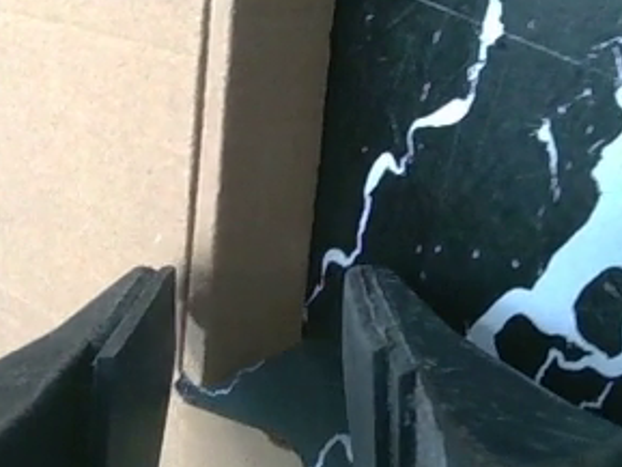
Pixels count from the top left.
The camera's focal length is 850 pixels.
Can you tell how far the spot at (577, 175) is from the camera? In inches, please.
4.8 in
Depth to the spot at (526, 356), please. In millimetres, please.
132 mm
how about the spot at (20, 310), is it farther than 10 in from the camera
no
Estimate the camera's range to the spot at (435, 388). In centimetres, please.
9.5 cm
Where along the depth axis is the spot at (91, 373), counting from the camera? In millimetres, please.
108 mm
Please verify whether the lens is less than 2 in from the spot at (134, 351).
no
